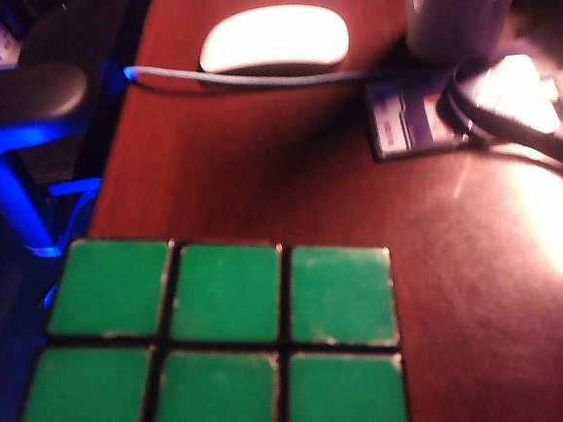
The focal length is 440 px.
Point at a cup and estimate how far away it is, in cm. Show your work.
Position in the image: (446, 29)
Edges: (406, 31), (500, 31)
Size in pixels = 500 − 406 = 94 px
Physical size ≈ 6.0 cm
Distance = focal length × physical size ÷ size in pixels = 440 × 6.0 ÷ 94 = 28.1 cm
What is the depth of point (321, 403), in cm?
6.5
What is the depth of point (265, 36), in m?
0.339
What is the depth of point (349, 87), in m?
0.317
